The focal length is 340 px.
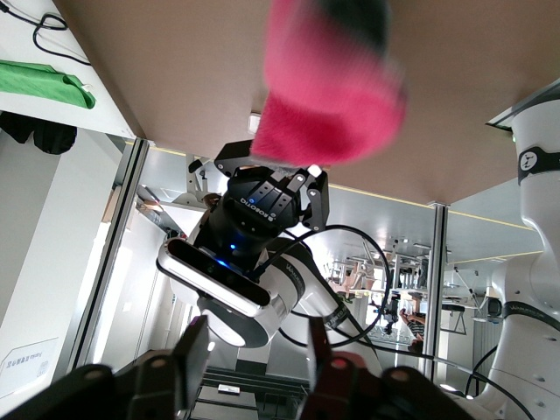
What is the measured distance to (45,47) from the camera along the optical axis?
0.773m

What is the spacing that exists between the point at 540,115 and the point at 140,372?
0.796 meters

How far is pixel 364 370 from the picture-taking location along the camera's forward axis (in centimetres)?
11.8

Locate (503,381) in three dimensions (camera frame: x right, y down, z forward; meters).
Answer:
(0.362, 0.278, 0.549)

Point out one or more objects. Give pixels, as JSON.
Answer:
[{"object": "towel", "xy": [332, 96]}]

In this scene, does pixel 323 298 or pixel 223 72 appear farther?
pixel 223 72

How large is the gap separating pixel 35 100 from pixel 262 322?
110.7cm

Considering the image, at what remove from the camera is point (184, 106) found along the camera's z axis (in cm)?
92.0

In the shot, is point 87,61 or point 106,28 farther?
point 87,61

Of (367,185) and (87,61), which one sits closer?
(87,61)

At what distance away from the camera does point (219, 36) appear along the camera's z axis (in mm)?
637

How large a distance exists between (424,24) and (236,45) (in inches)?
13.29

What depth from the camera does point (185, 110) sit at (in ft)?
3.088

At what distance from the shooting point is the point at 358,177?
118.1 centimetres

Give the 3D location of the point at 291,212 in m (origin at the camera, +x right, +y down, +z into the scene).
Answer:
(0.011, 0.001, 0.378)

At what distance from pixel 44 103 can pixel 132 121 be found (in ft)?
0.930

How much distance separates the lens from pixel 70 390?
0.100m

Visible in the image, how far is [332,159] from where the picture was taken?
0.307 m
